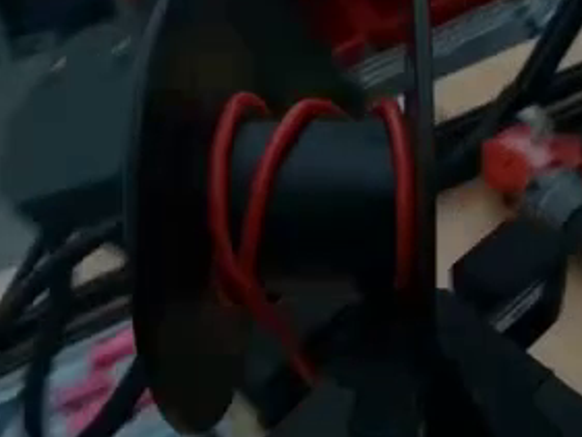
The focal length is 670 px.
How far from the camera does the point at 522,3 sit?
195.1 centimetres

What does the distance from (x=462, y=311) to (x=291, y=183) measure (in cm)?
3.9

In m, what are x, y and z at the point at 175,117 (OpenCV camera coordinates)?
(-0.018, -0.016, 0.110)

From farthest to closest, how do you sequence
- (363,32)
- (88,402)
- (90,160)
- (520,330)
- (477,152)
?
(363,32), (477,152), (88,402), (520,330), (90,160)

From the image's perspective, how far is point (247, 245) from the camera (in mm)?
116

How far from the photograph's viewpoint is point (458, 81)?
703 millimetres

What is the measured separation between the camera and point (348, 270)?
0.116 m

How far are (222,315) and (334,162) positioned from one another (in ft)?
0.117

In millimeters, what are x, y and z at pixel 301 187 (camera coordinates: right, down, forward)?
(2, -5, 115)

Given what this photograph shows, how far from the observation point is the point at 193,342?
0.115m

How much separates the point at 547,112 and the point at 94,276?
453mm

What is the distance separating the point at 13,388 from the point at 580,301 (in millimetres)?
444

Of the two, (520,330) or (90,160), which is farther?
(520,330)

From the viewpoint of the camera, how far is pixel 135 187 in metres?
0.100

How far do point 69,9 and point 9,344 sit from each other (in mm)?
2613

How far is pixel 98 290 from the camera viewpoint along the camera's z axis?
24.71 inches

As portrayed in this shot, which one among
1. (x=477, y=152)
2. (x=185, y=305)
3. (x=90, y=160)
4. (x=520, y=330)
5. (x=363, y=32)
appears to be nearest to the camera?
(x=185, y=305)

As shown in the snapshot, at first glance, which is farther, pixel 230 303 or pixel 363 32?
pixel 363 32

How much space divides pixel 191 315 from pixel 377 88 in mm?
1934

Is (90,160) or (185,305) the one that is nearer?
(185,305)

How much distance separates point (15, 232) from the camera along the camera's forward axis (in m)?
2.561

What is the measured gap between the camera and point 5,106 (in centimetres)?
360.2

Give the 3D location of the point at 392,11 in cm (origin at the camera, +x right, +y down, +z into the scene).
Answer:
(30.6, -62.1, 197.1)
